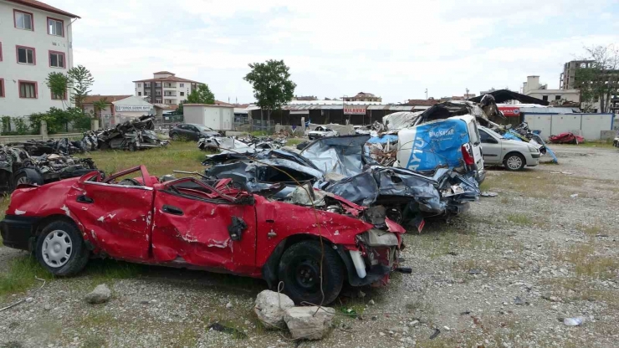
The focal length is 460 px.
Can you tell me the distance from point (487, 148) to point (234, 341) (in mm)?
13665

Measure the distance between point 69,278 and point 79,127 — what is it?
31.1 m

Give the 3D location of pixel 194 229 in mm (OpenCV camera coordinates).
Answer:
(-1186, 574, 4746)

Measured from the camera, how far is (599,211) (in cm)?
902

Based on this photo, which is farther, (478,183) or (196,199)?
(478,183)

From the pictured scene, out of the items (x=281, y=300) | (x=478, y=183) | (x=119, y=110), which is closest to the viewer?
(x=281, y=300)

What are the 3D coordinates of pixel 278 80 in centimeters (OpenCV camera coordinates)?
(-334, -1021, 5038)

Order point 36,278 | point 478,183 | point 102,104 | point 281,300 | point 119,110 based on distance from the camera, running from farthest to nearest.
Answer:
point 119,110
point 102,104
point 478,183
point 36,278
point 281,300

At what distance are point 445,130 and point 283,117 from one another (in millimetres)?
46655

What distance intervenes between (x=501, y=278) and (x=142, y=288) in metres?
4.03

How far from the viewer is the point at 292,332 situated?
12.6 feet

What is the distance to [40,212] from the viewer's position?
17.2 ft

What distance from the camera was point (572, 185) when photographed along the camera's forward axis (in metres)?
12.3

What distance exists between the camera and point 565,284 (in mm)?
5117

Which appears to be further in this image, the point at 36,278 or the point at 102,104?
the point at 102,104

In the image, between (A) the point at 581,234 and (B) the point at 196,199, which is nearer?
(B) the point at 196,199

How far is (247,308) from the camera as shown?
175 inches

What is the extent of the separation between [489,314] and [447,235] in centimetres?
290

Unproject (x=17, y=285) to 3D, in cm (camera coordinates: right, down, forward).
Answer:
(-312, 120, 493)

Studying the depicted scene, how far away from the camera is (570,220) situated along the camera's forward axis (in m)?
8.21

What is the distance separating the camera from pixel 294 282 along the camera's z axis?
445cm

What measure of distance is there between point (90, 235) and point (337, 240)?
280 centimetres

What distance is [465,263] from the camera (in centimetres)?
580
